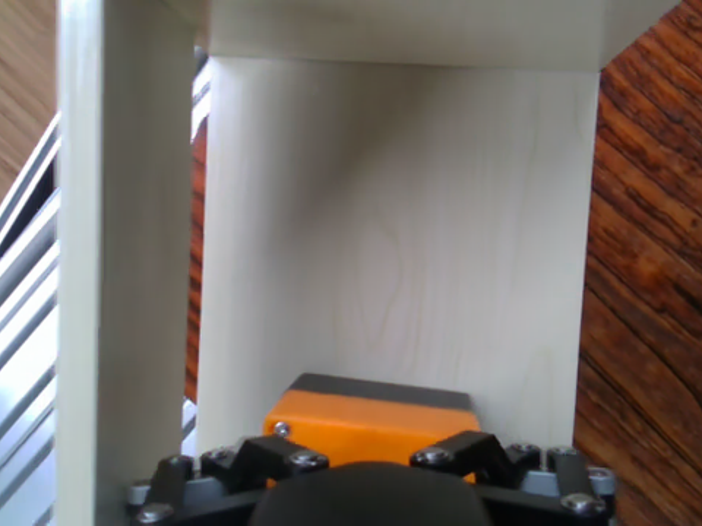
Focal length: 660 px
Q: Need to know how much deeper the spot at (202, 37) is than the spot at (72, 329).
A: 8.0 centimeters
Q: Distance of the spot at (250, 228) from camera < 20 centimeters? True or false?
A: False
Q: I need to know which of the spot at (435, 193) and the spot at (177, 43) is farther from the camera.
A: The spot at (435, 193)
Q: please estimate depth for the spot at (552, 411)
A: 29.3 centimeters
